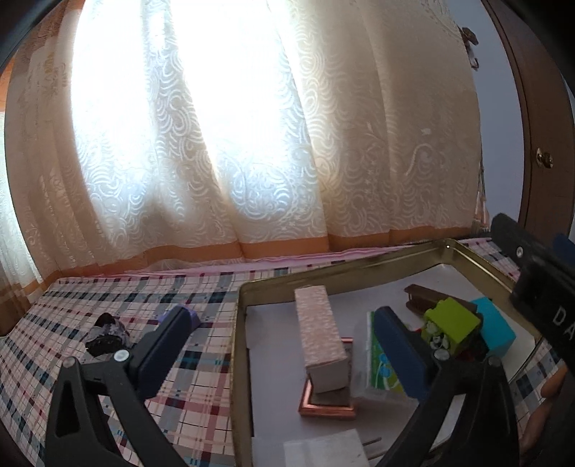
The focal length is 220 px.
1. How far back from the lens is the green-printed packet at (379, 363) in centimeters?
12.2 cm.
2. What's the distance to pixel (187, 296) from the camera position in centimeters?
29.8 cm.
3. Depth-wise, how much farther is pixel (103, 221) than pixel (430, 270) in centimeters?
6.9 cm.
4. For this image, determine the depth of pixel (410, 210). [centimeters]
31.4 cm.
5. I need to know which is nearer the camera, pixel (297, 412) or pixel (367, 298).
Pixel (297, 412).
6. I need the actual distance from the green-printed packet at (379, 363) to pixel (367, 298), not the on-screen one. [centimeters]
12.1 cm.
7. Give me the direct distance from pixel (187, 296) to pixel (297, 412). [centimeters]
23.1 cm.
